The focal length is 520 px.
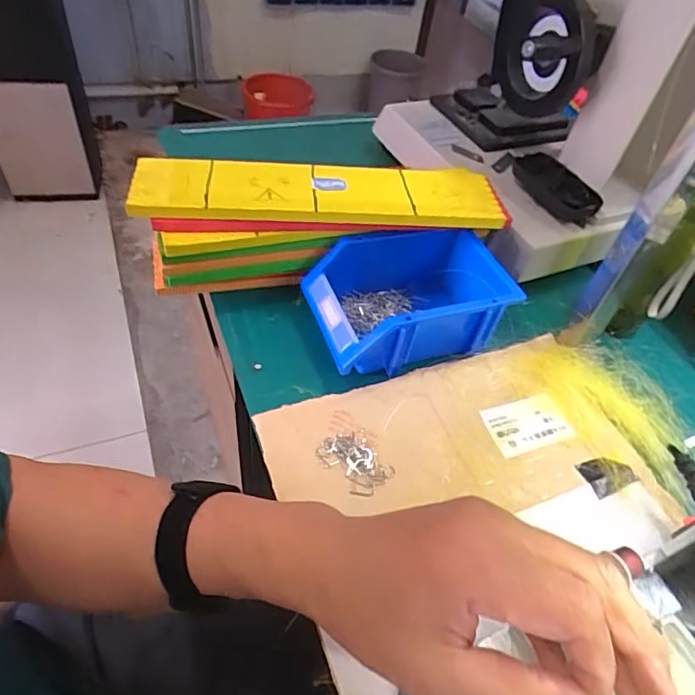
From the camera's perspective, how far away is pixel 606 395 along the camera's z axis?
0.509m

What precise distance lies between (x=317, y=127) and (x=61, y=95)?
1375mm

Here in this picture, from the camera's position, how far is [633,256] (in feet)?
1.472

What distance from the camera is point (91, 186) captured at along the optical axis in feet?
6.746

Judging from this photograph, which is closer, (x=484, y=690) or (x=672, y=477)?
(x=484, y=690)

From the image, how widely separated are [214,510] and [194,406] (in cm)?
120.9

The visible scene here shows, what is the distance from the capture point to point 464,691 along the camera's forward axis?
0.682 ft

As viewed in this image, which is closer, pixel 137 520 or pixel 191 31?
pixel 137 520

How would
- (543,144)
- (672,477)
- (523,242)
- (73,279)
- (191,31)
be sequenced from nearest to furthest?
(672,477) < (523,242) < (543,144) < (73,279) < (191,31)

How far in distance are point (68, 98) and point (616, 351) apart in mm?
1996

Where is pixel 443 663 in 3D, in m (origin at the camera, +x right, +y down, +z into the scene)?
(0.039, 0.127, 0.209)

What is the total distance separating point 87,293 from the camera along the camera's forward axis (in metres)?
1.664

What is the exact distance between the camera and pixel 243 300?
57.0cm

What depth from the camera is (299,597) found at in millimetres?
242

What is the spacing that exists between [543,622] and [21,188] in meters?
2.290

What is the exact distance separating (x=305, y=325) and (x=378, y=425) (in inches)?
5.53

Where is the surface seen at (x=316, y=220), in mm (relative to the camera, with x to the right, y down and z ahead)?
(-30, -123, 504)

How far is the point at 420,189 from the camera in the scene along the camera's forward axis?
1.822ft

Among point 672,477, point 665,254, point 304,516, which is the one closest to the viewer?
point 304,516

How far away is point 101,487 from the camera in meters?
0.325

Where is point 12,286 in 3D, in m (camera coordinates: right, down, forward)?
(-1.073, -0.196, 1.672)

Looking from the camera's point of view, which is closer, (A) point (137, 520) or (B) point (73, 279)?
(A) point (137, 520)

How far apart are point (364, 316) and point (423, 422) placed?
0.145 metres
